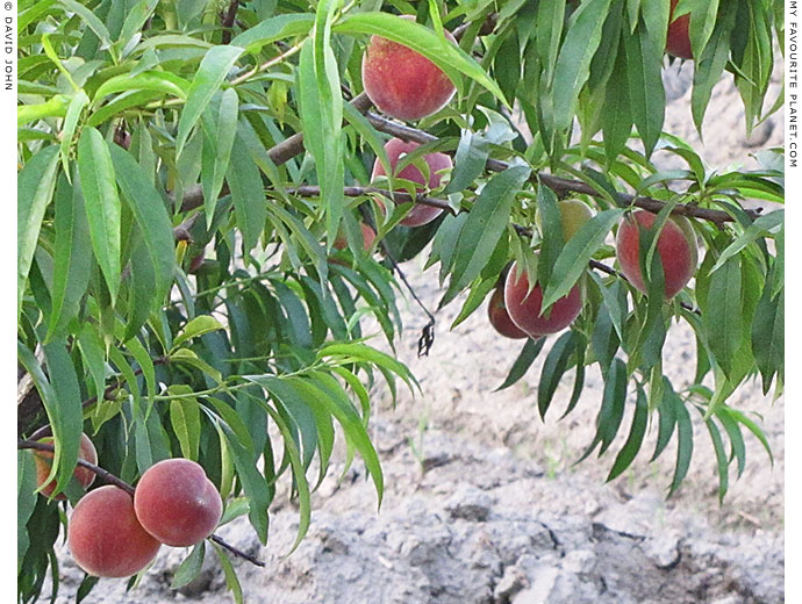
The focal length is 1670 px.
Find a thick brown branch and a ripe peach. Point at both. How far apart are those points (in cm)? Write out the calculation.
Thick brown branch: pixel (561, 182), depth ≈ 132.1 cm
Ripe peach: pixel (403, 79), depth ≈ 117.8 cm
Gap in the image plane ≈ 14.0 cm
Depth gap = 132.1 - 117.8 = 14.3 cm
Distance = √(gap in the image plane² + depth gap²) = √(14.0² + 14.3²) = 20.0 cm
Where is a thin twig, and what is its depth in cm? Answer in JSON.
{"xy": [130, 491], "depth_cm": 140.4}
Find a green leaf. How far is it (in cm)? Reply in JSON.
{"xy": [101, 203], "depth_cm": 98.3}
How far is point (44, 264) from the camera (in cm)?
111.4
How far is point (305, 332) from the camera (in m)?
1.742
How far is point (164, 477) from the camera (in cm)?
135.5
